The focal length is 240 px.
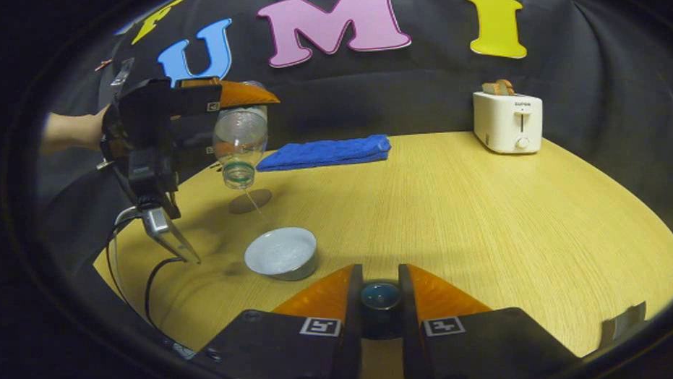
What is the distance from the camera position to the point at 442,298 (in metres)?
0.089

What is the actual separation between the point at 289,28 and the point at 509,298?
773 millimetres

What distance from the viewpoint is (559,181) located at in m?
0.289

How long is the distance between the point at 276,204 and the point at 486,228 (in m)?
0.375

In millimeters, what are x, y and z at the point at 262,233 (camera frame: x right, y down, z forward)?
(-127, 82, 370)

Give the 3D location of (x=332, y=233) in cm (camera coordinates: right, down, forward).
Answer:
(-0.7, 7.3, 33.7)

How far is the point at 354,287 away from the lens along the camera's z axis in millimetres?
111

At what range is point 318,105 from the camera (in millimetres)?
637

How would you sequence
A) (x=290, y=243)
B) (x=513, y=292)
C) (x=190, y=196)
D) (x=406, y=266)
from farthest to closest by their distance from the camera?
(x=190, y=196) > (x=290, y=243) > (x=513, y=292) > (x=406, y=266)

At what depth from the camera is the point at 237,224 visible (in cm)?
40.8

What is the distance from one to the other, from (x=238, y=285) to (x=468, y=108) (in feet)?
2.478

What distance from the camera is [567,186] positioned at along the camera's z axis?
10.63 inches

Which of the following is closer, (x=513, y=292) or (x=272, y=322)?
(x=272, y=322)

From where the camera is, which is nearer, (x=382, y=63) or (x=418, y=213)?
(x=418, y=213)

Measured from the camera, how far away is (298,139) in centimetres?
72.0

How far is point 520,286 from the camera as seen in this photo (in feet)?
0.537

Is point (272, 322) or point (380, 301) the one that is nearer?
point (272, 322)

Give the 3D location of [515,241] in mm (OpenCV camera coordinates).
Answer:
(222, 79, 221)

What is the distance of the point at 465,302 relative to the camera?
0.081m

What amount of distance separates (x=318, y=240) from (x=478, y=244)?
0.717 ft

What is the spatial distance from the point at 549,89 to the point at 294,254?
0.909 m

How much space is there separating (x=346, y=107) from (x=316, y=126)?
0.380ft

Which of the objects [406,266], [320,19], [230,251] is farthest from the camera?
[320,19]
